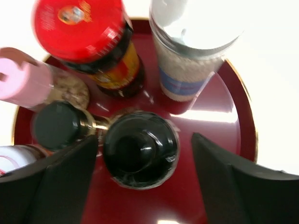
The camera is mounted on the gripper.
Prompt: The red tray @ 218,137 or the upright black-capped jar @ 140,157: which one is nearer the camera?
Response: The upright black-capped jar

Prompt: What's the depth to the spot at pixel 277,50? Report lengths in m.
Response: 0.251 m

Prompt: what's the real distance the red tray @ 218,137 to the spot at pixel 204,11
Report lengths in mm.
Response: 170 mm

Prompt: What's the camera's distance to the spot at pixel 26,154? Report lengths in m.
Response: 0.167 m

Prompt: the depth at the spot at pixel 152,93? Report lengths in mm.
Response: 255 mm

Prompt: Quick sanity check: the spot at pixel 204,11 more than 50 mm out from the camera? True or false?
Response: True

